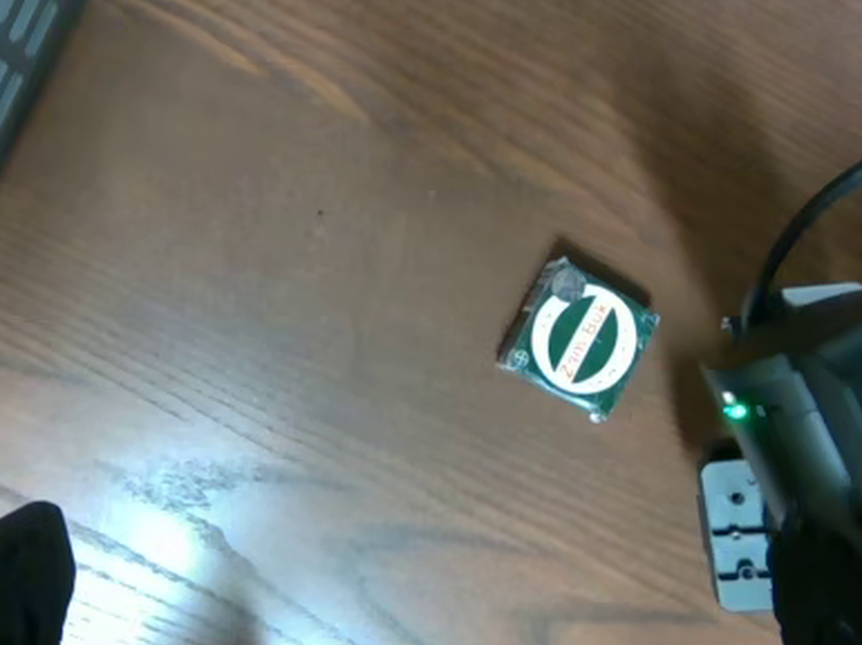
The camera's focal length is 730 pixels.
Edge to edge, the green packet spans 6.6 centimetres.
Looking through the camera, the green packet is about 37.7 centimetres away.
